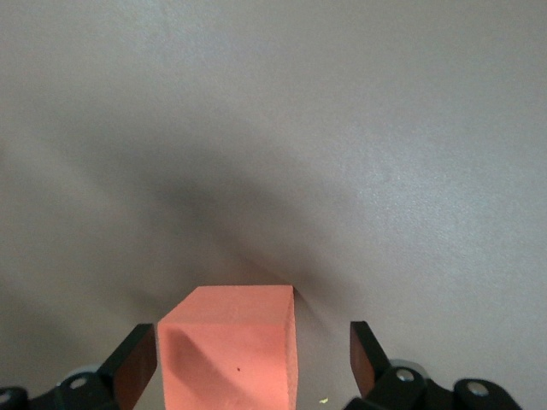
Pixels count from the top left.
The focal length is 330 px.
[request] Quick one: lateral offset from the jaws to the orange block near (230,346)? Don't guess: give "can't see it" if it isn't shown.
[reply] Left: 0.9 centimeters.
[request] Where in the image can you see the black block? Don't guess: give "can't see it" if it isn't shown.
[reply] can't see it
